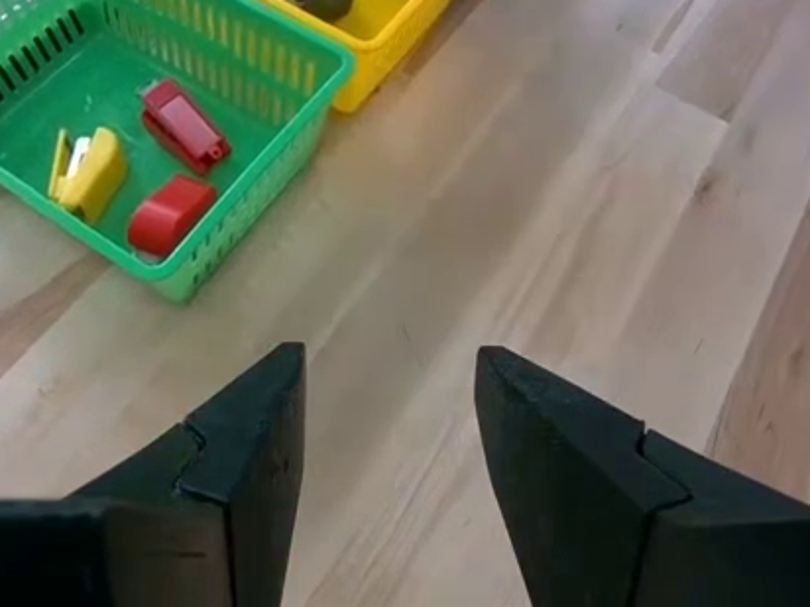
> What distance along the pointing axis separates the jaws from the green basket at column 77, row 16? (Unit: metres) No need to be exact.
approx. 0.22 metres
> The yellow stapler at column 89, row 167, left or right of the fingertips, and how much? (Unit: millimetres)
108 millimetres to the left
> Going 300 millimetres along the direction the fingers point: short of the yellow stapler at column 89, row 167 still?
no
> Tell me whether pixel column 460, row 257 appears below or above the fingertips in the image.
above
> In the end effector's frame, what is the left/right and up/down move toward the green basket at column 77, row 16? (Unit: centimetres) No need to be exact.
13 centimetres to the left, then 7 centimetres up
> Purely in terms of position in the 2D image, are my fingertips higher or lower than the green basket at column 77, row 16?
lower
